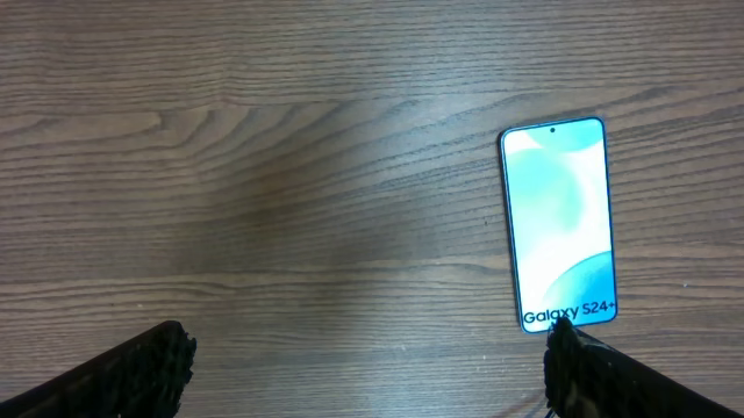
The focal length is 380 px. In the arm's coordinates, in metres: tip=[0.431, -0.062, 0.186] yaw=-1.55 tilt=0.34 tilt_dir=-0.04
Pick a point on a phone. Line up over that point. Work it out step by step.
Phone: at (553, 152)
Going straight down, the gripper lands at: (365, 225)
Error right in the image ≈ 0.135 m
Error up in the image ≈ 0.056 m
Image right, in the arm's axes = (cos(yaw), sin(yaw)) = (cos(-1.55), sin(-1.55)) = (0.021, -1.000)
Image up, in the arm's axes = (-sin(yaw), cos(yaw)) = (1.000, 0.021)
Move = error right × image right + error up × image up = 0.135 × (0.021, -1.000) + 0.056 × (1.000, 0.021) = (0.059, -0.134) m
Target = tip + move = (0.431, -0.062) + (0.059, -0.134) = (0.490, -0.196) m
Length of the move = √(0.059² + (-0.134)²) = 0.146 m
Lined up before moving (within 0.02 m)? 0.146 ≥ 0.02, so no
